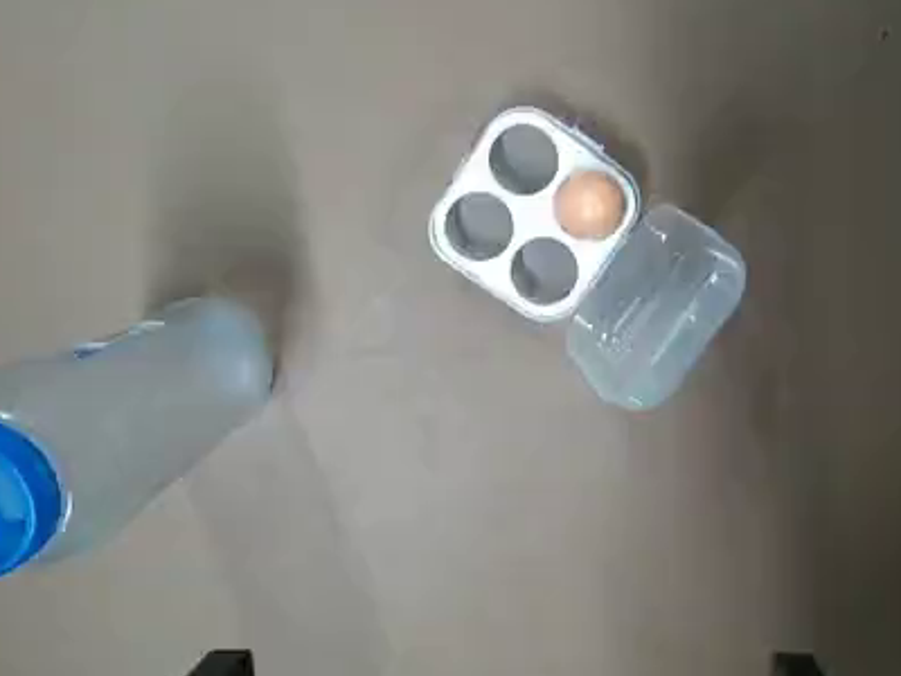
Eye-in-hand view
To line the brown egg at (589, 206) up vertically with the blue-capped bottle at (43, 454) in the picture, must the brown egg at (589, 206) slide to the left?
yes
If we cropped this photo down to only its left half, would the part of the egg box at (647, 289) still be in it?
no
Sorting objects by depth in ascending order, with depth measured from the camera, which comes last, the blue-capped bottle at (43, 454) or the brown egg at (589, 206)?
the brown egg
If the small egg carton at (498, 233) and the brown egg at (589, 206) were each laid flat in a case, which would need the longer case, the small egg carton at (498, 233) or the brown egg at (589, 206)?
the small egg carton
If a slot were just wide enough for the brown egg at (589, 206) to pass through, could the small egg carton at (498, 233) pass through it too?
no
